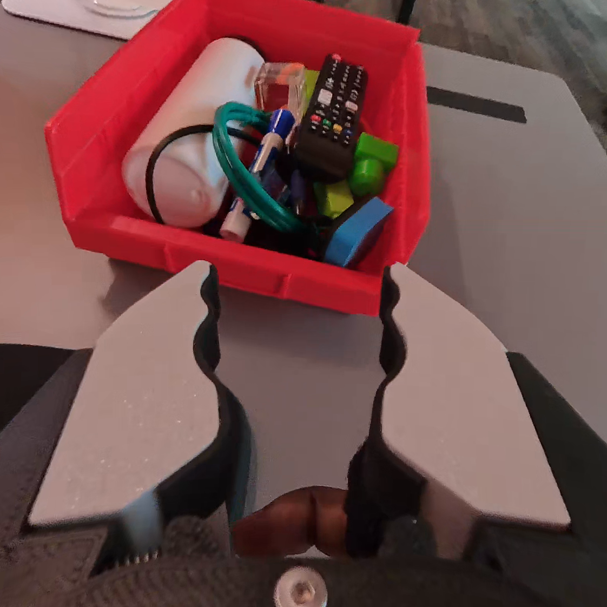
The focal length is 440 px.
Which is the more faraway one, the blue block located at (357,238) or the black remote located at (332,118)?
The black remote
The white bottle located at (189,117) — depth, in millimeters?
305 mm
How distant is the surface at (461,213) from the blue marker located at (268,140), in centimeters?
20.1 cm
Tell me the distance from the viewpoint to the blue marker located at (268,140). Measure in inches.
13.0 in
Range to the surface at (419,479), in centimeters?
6.8 cm
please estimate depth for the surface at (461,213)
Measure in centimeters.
41.6 cm
